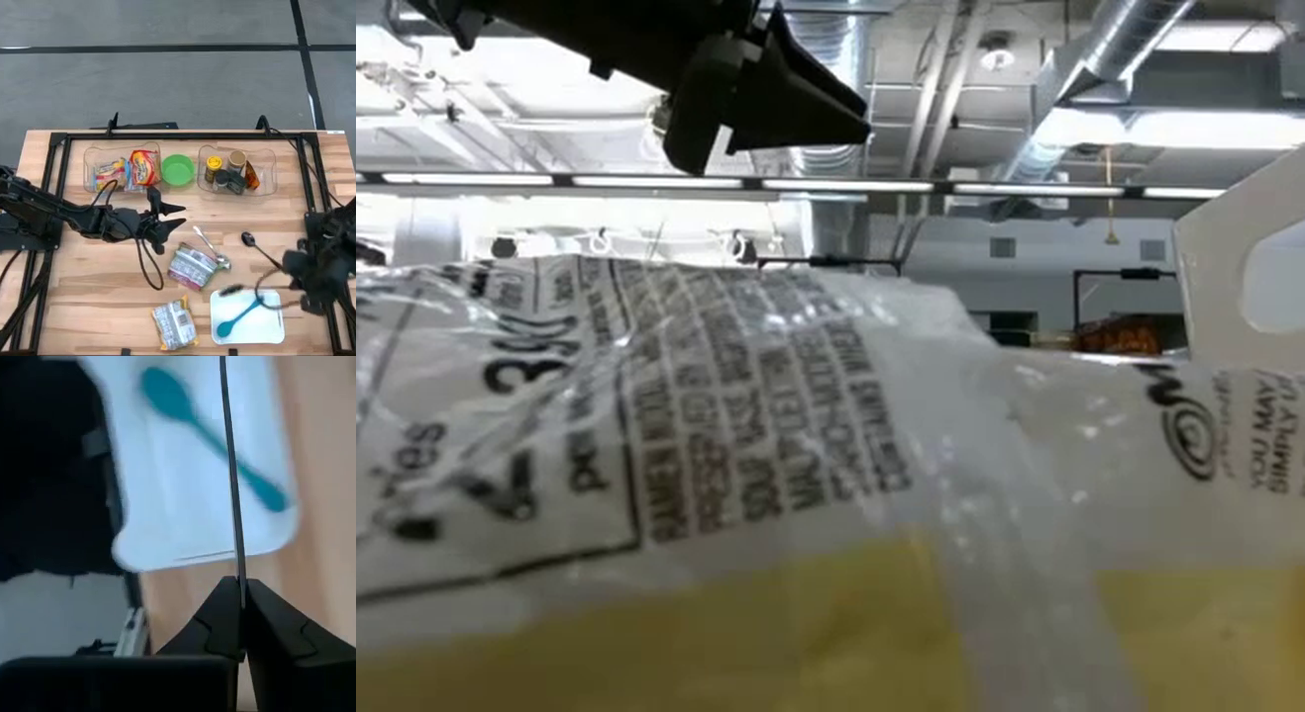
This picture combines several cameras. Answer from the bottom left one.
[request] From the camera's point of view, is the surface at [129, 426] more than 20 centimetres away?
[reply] Yes.
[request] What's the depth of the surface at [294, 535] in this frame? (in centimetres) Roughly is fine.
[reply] Approximately 27 centimetres.
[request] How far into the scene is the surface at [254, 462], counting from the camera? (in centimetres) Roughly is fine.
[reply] Approximately 28 centimetres.
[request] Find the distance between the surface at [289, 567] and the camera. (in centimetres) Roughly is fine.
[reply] Approximately 28 centimetres.
